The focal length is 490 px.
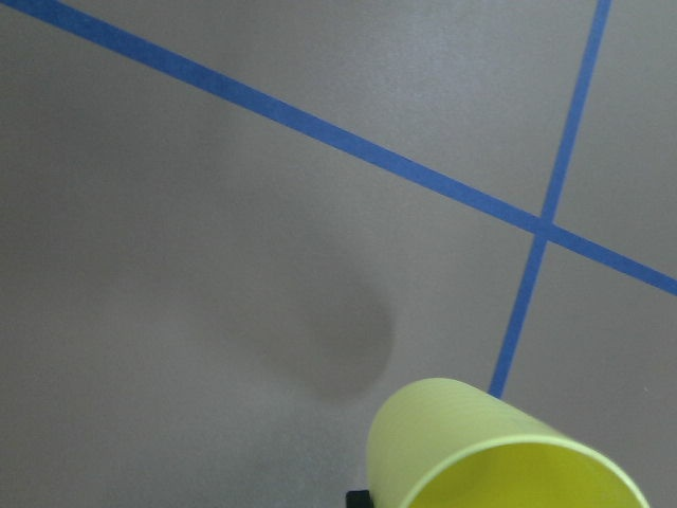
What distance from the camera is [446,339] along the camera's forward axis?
0.258 m

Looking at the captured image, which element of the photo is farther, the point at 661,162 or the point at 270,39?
the point at 661,162

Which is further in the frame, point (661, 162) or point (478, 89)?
point (661, 162)

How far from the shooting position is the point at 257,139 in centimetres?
22.1

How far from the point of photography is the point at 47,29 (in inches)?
7.54

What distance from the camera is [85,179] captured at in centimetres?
19.8

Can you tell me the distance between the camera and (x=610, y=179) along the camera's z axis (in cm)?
29.4

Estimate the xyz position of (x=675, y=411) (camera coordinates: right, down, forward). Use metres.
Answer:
(0.219, 0.100, 0.318)

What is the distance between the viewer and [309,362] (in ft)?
0.757

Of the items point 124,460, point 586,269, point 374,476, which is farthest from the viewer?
point 586,269

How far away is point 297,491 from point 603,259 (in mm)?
217

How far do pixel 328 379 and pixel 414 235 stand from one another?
83mm

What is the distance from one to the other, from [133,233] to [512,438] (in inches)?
6.41

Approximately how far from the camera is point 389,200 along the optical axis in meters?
0.245

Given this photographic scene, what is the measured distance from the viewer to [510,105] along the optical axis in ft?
0.878

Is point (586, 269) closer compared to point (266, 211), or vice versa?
point (266, 211)

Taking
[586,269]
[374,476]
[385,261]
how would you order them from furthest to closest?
[586,269], [385,261], [374,476]

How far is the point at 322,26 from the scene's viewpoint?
0.753ft

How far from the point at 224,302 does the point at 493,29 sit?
199 mm

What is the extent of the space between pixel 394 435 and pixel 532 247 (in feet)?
0.505

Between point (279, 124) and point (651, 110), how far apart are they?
23.6 cm

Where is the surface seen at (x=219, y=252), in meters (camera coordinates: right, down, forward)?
(-0.053, -0.002, 0.217)

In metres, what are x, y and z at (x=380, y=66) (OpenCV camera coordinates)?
(0.020, -0.093, 0.240)
